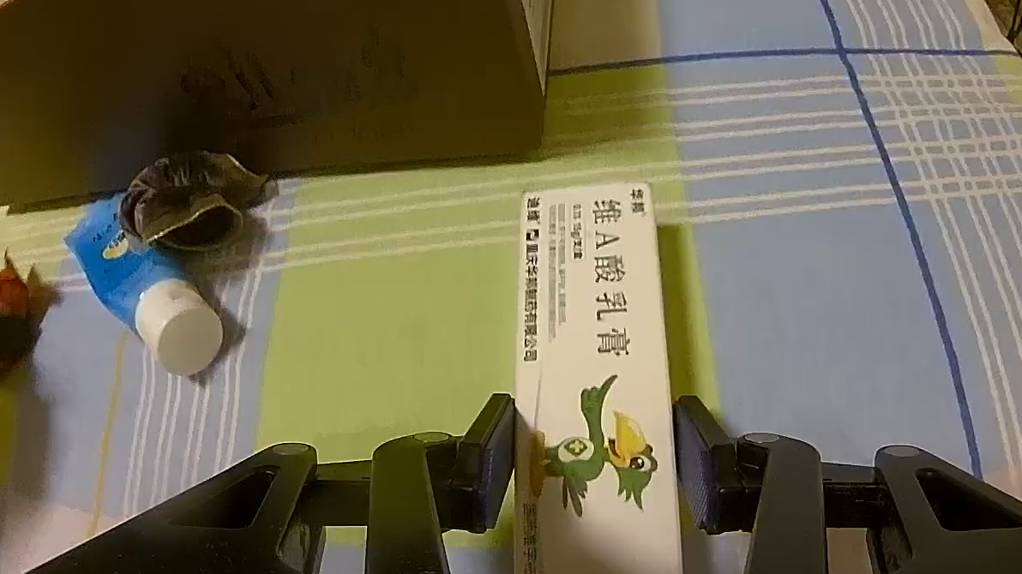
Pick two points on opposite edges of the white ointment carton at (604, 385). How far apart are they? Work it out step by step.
Real span: about 3.4 cm
Edges: (515, 388), (669, 383)
Span in the image = sqrt((669 - 515)^2 + (388 - 383)^2) = 154 px
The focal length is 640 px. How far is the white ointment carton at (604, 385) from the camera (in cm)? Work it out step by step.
Depth = focal length * real span / span in the image = 640 * 3.4 / 154 = 14.1 cm
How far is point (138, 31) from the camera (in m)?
0.16
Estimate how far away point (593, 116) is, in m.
0.24
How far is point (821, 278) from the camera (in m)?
0.20
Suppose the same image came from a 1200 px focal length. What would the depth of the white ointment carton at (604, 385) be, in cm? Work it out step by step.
Depth = focal length * real span / span in the image = 1200 * 3.4 / 154 = 26.5 cm
